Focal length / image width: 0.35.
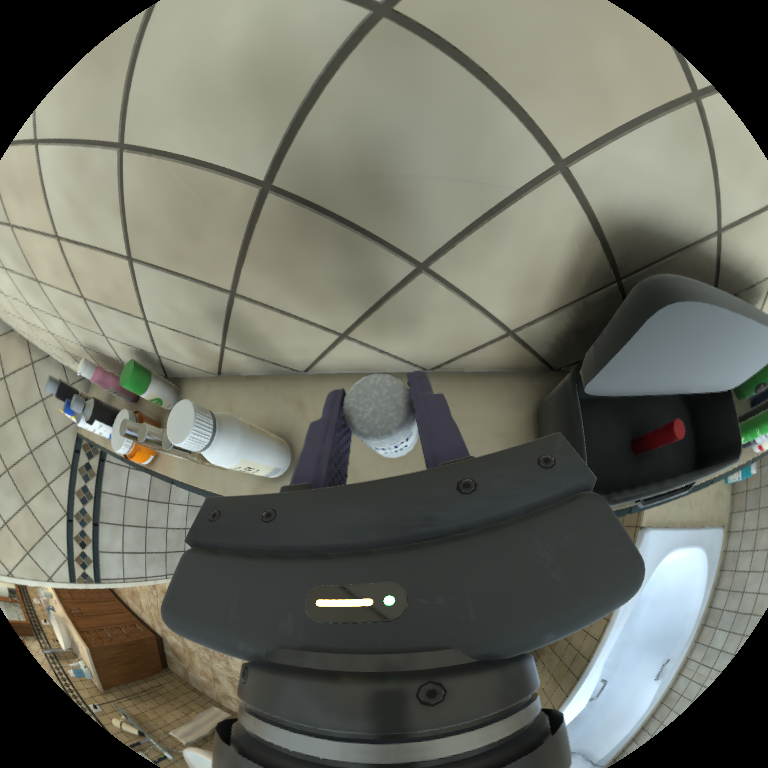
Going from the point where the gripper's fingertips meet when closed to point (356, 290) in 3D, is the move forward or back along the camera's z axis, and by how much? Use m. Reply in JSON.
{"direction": "forward", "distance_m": 0.023}

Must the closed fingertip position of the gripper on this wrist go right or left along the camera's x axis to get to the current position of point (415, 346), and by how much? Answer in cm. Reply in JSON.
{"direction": "right", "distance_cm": 3.1}

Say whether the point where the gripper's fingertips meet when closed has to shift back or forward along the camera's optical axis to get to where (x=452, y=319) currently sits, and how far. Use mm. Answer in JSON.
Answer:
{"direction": "forward", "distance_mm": 45}

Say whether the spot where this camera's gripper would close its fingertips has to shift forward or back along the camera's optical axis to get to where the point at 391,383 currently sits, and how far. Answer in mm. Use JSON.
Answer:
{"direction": "back", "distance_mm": 18}

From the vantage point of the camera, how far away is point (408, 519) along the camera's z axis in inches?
2.05

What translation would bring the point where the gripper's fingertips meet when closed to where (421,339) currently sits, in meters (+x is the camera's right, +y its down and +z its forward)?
(0.035, -0.045, 0.075)

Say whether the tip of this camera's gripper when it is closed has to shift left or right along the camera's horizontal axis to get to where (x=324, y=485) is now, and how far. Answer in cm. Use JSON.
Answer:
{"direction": "left", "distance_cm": 1.8}

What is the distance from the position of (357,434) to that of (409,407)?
2.8 cm

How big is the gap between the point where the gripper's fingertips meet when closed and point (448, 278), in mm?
86

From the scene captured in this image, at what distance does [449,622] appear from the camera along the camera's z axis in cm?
3.0

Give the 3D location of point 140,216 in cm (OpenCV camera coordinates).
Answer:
(-15.8, -10.9, 9.7)

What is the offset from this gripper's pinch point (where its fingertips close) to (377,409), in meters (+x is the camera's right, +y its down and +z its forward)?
(0.000, 0.006, -0.023)

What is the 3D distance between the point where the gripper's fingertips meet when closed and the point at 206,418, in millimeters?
125

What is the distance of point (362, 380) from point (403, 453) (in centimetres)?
6.3

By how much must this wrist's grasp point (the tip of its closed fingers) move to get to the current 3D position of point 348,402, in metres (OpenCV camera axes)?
(-0.015, 0.003, -0.019)

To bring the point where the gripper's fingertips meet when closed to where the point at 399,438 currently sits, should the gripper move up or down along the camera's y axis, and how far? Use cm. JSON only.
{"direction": "down", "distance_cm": 2.1}

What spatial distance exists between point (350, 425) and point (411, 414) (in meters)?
0.030

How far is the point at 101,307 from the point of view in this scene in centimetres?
17.4

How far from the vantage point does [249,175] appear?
9.3 centimetres

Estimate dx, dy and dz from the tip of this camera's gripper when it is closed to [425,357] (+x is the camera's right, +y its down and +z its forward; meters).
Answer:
(0.043, -0.032, 0.103)
